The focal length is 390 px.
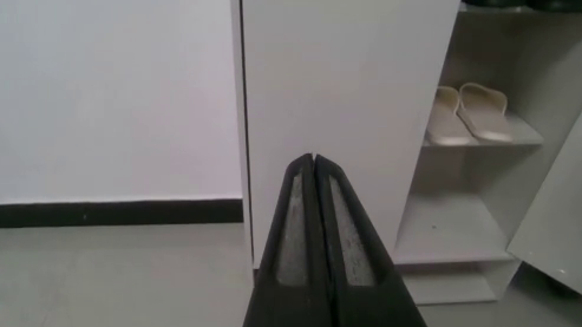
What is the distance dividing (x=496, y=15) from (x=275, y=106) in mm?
460

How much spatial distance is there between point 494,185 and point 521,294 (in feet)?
0.765

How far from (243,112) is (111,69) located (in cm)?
34.4

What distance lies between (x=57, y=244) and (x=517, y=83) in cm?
92.2

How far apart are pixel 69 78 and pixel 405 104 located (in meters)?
0.551

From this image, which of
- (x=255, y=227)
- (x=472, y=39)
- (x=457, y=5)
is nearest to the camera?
(x=457, y=5)

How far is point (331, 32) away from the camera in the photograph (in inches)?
15.86

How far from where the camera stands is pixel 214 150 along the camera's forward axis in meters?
0.756

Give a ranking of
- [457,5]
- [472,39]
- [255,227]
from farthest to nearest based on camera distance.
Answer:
[472,39]
[255,227]
[457,5]

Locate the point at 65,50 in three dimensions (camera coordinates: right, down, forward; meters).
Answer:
(-0.367, -0.184, 0.629)

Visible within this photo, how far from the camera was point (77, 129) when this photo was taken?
0.705m

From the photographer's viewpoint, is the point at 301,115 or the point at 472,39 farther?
the point at 472,39

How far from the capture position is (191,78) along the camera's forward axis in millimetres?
675

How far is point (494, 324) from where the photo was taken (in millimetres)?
702

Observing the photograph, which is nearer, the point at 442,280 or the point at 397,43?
the point at 397,43

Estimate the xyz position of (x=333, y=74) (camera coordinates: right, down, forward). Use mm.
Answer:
(46, -96, 428)

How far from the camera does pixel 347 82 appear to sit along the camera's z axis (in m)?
0.435

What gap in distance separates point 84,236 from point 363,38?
0.707m

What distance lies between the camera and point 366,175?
1.683ft

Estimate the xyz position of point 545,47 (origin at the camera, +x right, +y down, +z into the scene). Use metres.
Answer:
(0.375, -0.170, 0.585)

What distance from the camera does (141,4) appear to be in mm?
604

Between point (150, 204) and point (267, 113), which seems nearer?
point (267, 113)

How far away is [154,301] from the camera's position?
0.699m
